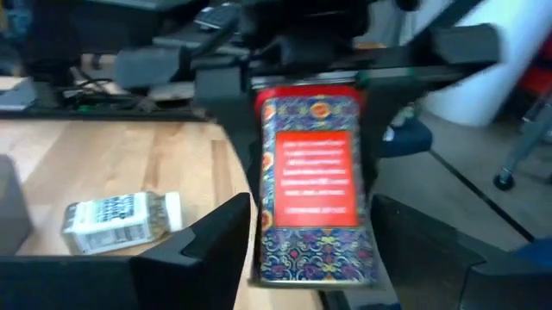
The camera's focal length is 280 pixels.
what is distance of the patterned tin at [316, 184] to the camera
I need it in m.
Approximately 0.11 metres.
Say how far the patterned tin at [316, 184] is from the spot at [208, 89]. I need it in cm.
Around 7 centimetres.
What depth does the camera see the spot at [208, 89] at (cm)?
The camera is 13 centimetres from the spot at [208, 89].
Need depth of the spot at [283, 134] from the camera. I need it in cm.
Its depth is about 12 centimetres.
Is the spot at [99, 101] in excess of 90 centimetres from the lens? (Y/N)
N
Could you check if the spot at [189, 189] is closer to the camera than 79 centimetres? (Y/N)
Y
